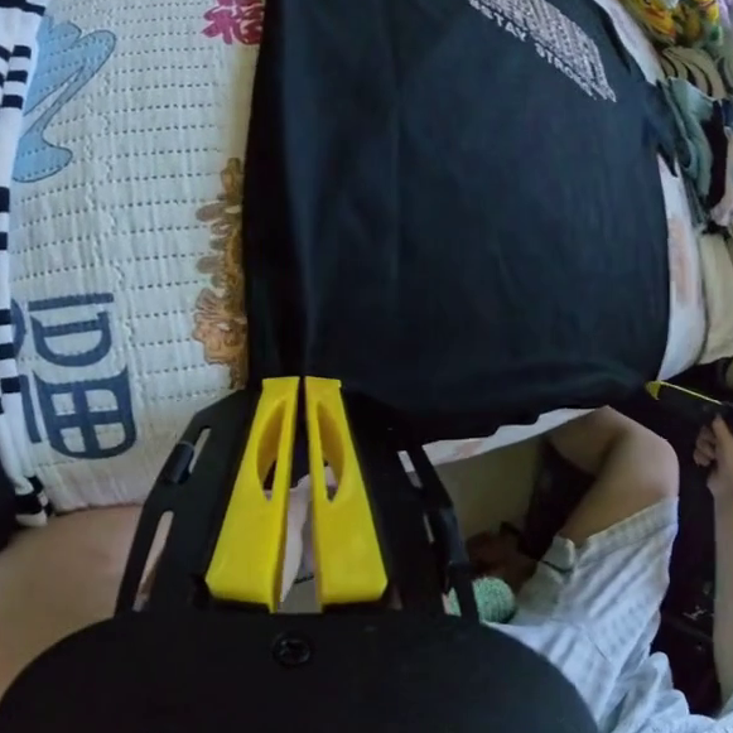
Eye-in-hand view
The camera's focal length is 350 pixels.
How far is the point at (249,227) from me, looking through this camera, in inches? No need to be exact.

8 inches

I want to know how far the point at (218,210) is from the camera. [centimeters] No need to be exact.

21 centimeters

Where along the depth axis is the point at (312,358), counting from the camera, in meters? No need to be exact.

0.25 meters

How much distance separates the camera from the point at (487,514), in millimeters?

1466 millimeters

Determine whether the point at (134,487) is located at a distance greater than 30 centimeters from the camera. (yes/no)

No

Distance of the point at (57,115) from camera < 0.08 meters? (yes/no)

No

